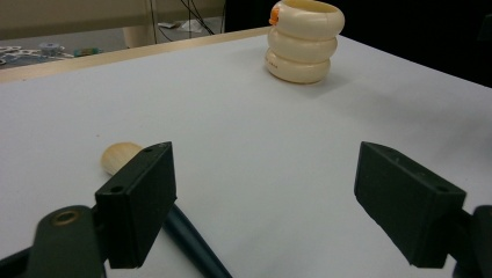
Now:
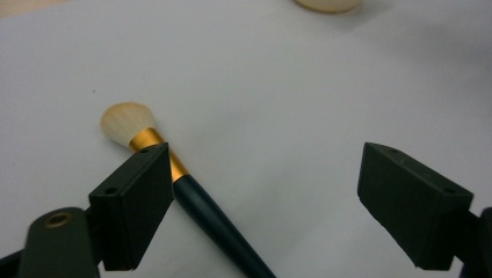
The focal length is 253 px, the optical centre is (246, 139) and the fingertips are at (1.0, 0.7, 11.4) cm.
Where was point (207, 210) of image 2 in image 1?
[192, 240]
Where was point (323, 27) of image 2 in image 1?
[294, 94]
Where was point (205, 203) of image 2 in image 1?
[192, 234]
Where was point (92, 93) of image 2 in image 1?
[95, 137]
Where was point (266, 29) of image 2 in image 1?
[247, 94]
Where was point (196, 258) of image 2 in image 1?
out of view
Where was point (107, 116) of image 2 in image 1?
[107, 153]
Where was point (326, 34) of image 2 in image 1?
[296, 99]
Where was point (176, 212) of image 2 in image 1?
[163, 241]
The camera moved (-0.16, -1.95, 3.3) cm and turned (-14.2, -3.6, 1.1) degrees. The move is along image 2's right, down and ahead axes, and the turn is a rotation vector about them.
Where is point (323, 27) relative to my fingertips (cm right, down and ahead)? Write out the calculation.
In image 1: (294, 94)
Lens distortion: small
With the camera's turn undone = (294, 94) rotated by (14.2, 3.6, -1.1) degrees = (314, 22)
Shift in x = 314 - 323 = -9 px, too small to triangulate
Depth by eye ≈ 29.4 cm
Right of the camera ≈ 9.0 cm
Down from the camera ≈ -13.2 cm
From the fingertips = (right, down, depth) - fingertips = (9.0, -13.2, 29.4) - (1.0, 0.7, 11.4) = (8.0, -13.9, 18.0) cm
If I closed now, would that point be between the fingertips? no
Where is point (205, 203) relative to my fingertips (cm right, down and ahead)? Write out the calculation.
In image 1: (192, 234)
Lens distortion: small
With the camera's turn undone = (192, 234) rotated by (14.2, 3.6, -1.1) degrees = (212, 167)
Shift in y = 167 - 203 = -36 px
Pixels from centre = 167 - 139 = 28 px
Depth = (focal length · move down - pixels from centre · move ahead) / shift = (253 · (-1.95) - 28 · 3.3) / (-36) = (-493.35 - 92.4) / (-36) = -585.75 / (-36) = 16.3 cm
Right of the camera = (x - centre x) · depth / focal length = (205 - 246) · 16.3 / 253 = -2.6 cm
Down from the camera = (y - centre y) · depth / focal length = (203 - 139) · 16.3 / 253 = 4.1 cm
From the fingertips = (right, down, depth) - fingertips = (-2.6, 4.1, 16.3) - (1.0, 0.7, 11.4) = (-3.6, 3.4, 4.9) cm
If I closed now, would that point be between the fingertips? no
